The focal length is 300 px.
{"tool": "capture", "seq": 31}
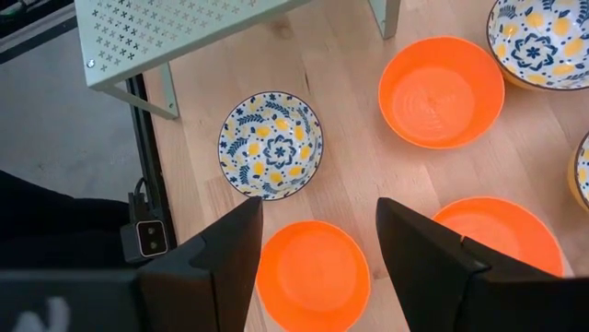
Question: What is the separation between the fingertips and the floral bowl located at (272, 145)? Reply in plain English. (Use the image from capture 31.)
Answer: Distance is 11.1 inches.

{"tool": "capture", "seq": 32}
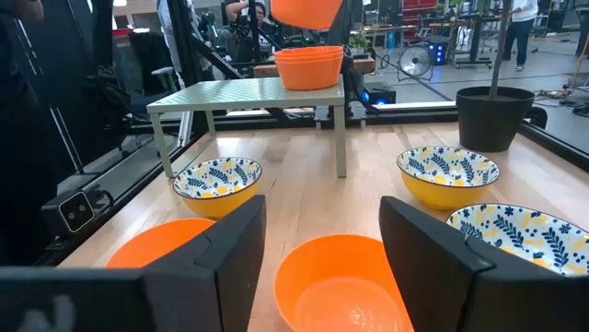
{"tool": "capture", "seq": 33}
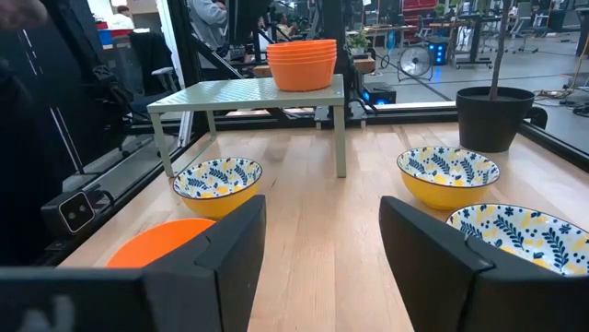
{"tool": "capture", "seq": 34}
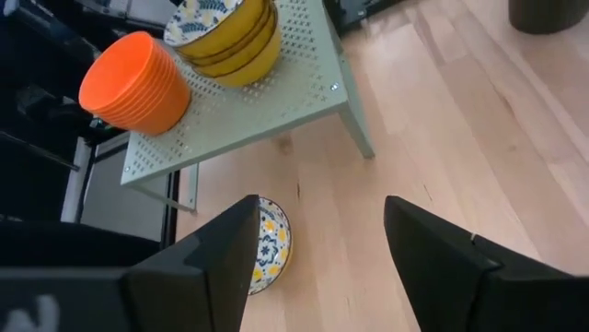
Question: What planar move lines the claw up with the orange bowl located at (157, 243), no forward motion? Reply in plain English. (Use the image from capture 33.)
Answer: Jog 6.3 inches left and 5.5 inches down.

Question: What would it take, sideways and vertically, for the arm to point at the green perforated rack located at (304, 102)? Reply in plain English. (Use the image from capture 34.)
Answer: 0.0 inches left and 0.2 inches up should do it.

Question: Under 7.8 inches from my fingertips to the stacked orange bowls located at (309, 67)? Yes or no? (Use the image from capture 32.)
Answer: No.

